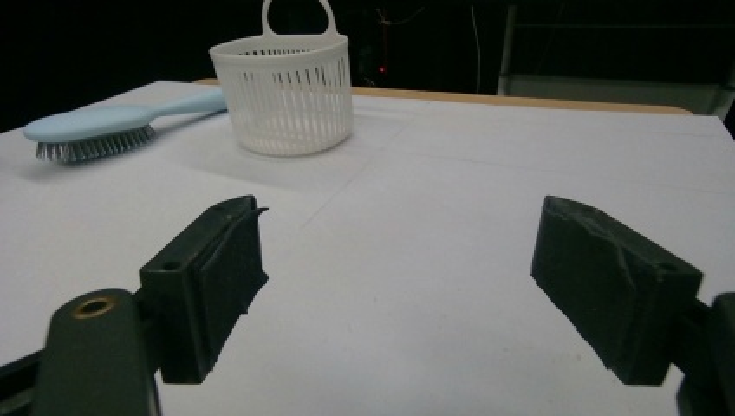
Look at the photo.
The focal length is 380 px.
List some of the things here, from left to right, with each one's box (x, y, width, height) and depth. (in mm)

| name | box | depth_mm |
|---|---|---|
| light blue hairbrush | [23, 88, 202, 75] | 362 |
| white plastic basket | [210, 0, 144, 156] | 319 |

